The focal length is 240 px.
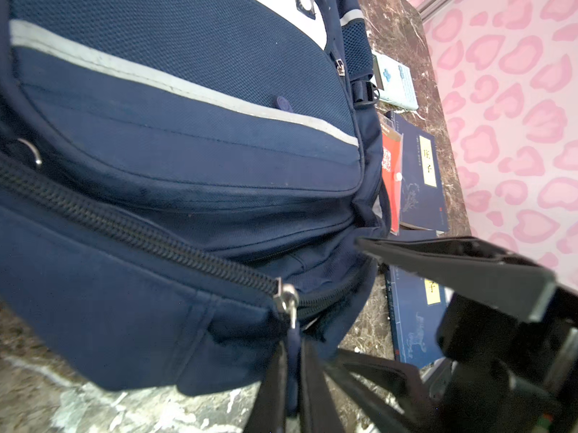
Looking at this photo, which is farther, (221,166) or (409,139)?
(409,139)

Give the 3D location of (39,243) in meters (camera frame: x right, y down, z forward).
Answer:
(-0.078, 0.008, 0.077)

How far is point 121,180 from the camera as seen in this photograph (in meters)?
0.093

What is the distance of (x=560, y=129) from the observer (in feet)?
1.670

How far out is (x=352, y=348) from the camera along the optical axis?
28.0 cm

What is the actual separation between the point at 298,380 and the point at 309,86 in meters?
0.190

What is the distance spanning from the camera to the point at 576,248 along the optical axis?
0.508m

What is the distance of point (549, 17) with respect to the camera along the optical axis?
1.657 ft

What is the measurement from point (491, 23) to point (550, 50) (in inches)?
5.63

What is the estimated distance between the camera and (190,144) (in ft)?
0.374

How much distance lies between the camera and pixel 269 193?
0.440 ft

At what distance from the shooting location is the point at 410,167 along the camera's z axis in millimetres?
421

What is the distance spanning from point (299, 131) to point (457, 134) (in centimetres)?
67.8

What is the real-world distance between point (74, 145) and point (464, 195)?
0.793m

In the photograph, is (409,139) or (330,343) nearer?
(330,343)

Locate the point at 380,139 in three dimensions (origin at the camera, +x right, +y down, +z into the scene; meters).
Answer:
(0.101, -0.080, 0.264)

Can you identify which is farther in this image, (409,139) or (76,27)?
(409,139)
